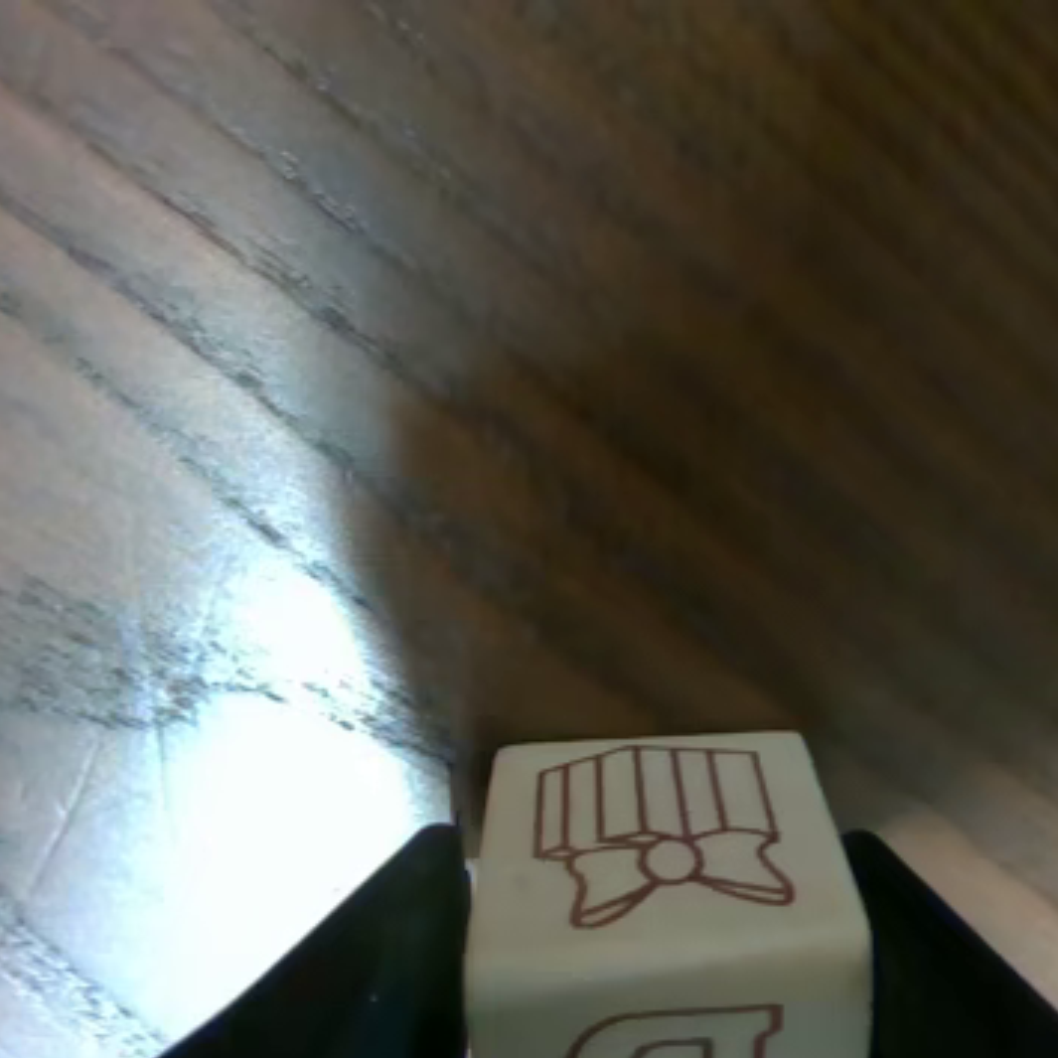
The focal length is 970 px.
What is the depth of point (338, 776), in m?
0.096
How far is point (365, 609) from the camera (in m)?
0.089
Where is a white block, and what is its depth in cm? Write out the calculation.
Pixel: (672, 943)
Opposite edges: (475, 903), (859, 903)
Span in pixels = 859 - 475 = 384 px
Physical span ≈ 3.0 cm
Distance from the camera = focal length * physical span / span in pixels = 970 * 3.0 / 384 = 7.6 cm
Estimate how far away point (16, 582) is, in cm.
8.6
